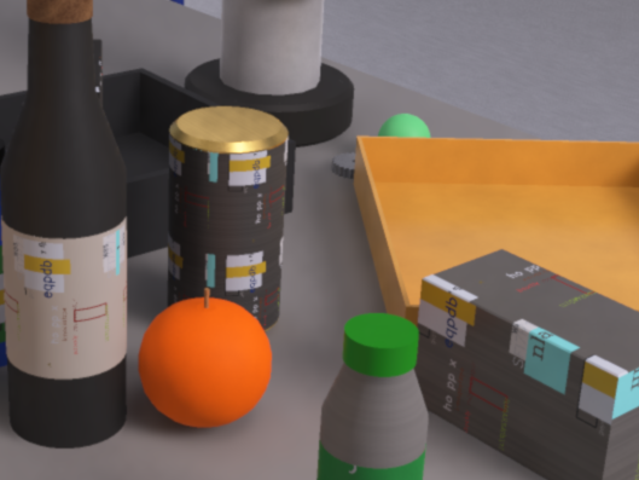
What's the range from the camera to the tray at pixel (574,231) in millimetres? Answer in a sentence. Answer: Measured from the camera, the tray at pixel (574,231) is 993 millimeters away.
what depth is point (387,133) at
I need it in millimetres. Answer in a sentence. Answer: In this image, the depth of point (387,133) is roughly 1074 millimeters.
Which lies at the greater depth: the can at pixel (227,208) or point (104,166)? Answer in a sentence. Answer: Ranking the can at pixel (227,208) and point (104,166) by depth, the farther comes out as the can at pixel (227,208).
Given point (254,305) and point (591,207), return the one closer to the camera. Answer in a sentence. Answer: In the depth comparison of point (254,305) and point (591,207), the closer one is point (254,305).
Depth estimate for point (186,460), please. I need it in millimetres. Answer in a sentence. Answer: The camera is separated from point (186,460) by 718 millimeters.
